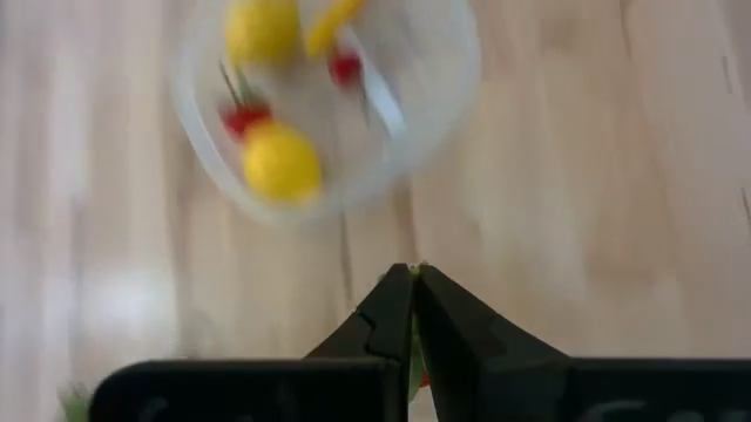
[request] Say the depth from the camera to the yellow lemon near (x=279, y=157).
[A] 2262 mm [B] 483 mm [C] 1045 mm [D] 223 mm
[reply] D
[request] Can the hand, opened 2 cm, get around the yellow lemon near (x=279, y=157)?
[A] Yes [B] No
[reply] B
